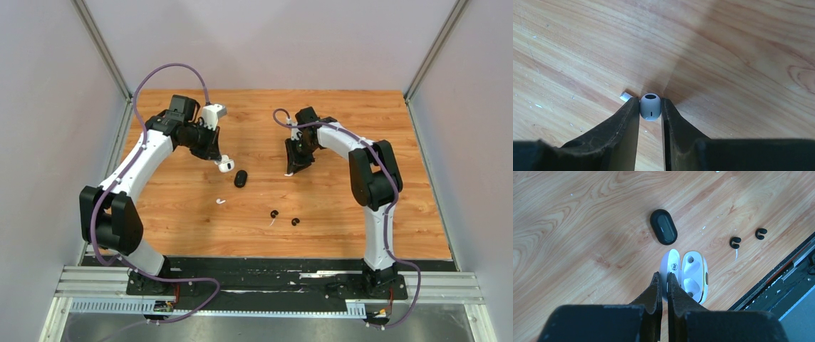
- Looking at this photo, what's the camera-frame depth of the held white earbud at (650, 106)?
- 0.145 m from the camera.
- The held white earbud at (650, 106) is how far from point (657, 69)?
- Approximately 0.025 m.
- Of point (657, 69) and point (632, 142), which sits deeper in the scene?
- It's point (657, 69).
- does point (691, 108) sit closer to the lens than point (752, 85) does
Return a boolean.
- false
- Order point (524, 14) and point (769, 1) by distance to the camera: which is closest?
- That's point (769, 1).
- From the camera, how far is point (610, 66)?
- I'd estimate 0.149 m.
